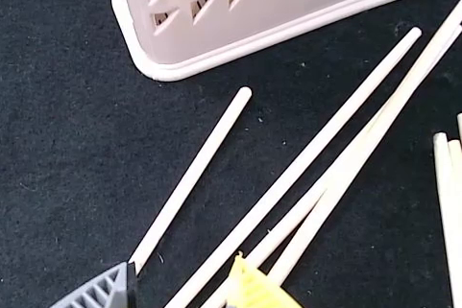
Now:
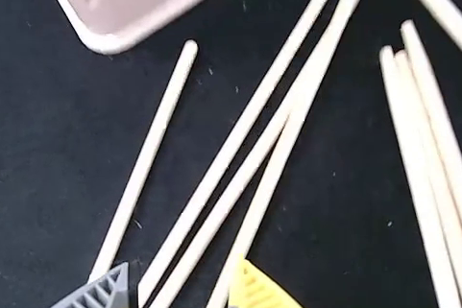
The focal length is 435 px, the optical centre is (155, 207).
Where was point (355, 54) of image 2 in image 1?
[408, 133]
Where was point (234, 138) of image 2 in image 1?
[274, 193]
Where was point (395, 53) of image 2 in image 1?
[449, 141]
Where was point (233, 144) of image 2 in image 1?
[271, 198]
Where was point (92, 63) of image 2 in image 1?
[143, 89]
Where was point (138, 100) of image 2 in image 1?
[183, 134]
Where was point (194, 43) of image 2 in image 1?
[249, 91]
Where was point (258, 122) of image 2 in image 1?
[302, 180]
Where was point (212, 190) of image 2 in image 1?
[242, 240]
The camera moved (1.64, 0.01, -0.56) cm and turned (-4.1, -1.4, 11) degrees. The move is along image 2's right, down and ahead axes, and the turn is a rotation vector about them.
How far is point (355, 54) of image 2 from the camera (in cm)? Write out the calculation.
Match in image 1: (408, 133)
Lens distortion: small
Corrected for the turn = (408, 133) rotated by (4.1, 1.4, -11) degrees = (405, 49)
Parallax in x = 405 − 355 = 50 px
Pixels from centre = 405 − 155 = 250 px
Depth = (focal length × move right − pixels from centre × move ahead) ÷ parallax = (435 × 1.64 − 250 × (-0.56)) ÷ 50 = (713.4 − (-140)) ÷ 50 = 853.4 ÷ 50 = 17.1 cm
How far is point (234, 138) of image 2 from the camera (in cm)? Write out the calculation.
Match in image 1: (274, 193)
Lens distortion: small
Corrected for the turn = (274, 193) rotated by (4.1, 1.4, -11) degrees = (278, 138)
Parallax in x = 278 − 234 = 44 px
Pixels from centre = 278 − 155 = 123 px
Depth = (focal length × move right − pixels from centre × move ahead) ÷ parallax = (435 × 1.64 − 123 × (-0.56)) ÷ 44 = (713.4 − (-68.88)) ÷ 44 = 782.28 ÷ 44 = 17.8 cm
